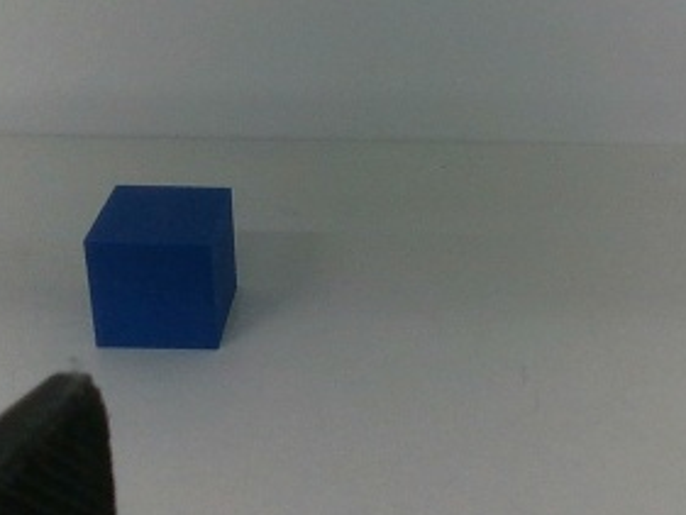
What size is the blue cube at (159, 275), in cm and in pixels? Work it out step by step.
Physical span ≈ 6.9 cm
Endpoints: (159, 186), (159, 347)
Span in pixels = 347 - 186 = 161 px
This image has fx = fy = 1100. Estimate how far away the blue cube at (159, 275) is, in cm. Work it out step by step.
Depth = focal length * physical span / span in pixels = 1100 * 6.9 / 161 = 47.1 cm
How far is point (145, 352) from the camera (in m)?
0.457
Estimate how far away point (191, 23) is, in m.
0.628
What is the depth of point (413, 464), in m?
0.395
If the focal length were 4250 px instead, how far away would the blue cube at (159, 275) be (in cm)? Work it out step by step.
Depth = focal length * physical span / span in pixels = 4250 * 6.9 / 161 = 182.1 cm
